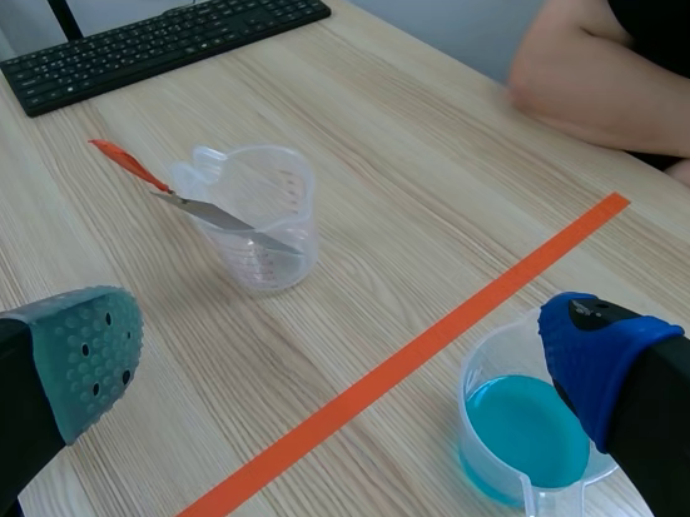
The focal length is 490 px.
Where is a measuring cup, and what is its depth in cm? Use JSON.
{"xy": [262, 183], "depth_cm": 40.1}
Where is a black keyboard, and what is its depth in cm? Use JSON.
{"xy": [50, 79], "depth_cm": 58.0}
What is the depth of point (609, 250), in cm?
43.0
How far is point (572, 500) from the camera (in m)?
0.226
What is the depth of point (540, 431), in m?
0.314
